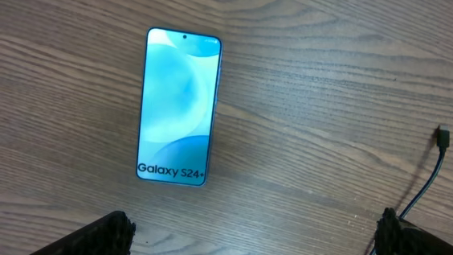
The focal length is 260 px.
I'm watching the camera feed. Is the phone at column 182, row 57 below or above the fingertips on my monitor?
above

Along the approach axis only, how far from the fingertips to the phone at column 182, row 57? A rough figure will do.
20cm

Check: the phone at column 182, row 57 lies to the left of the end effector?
yes

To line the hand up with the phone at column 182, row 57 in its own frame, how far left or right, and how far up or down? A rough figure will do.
7cm to the left, then 3cm up

